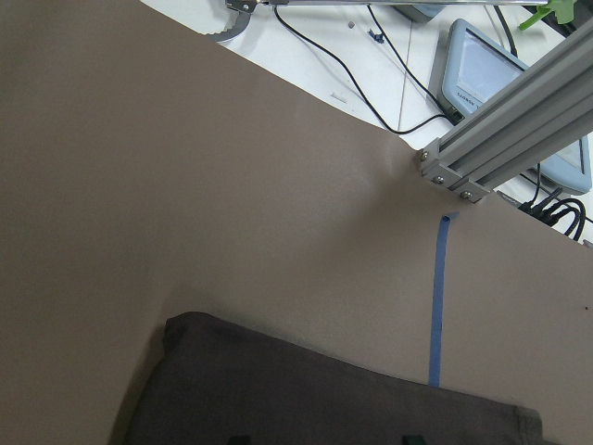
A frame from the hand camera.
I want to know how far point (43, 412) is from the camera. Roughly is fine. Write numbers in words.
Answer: twenty-one centimetres
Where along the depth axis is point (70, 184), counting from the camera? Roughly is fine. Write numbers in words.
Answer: twenty-six centimetres
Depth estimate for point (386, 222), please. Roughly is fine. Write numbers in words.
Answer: thirty-six centimetres
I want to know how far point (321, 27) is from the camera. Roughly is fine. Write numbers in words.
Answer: sixty centimetres
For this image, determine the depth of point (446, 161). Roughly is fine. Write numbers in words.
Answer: thirty-eight centimetres
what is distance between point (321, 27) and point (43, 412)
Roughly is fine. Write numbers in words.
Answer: fifty-six centimetres
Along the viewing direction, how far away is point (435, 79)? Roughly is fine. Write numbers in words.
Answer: sixty-seven centimetres
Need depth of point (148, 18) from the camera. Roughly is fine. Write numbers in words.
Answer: thirty-four centimetres
